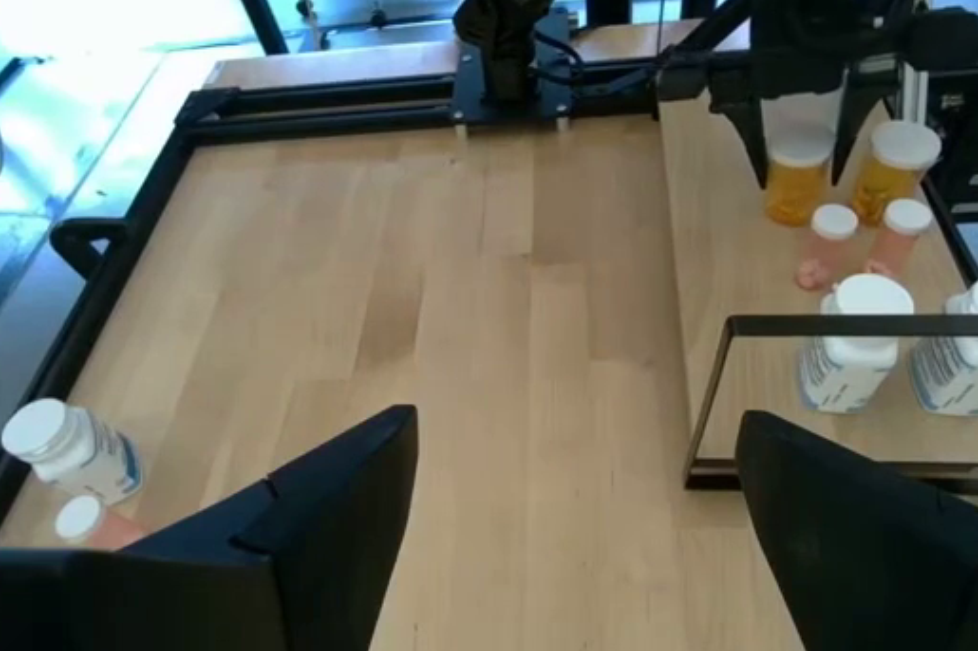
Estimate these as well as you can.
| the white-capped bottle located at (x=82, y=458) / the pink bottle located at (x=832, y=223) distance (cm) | 51.2 |
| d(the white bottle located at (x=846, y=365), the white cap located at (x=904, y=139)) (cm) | 19.6 |
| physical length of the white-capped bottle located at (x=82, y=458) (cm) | 9.2 |
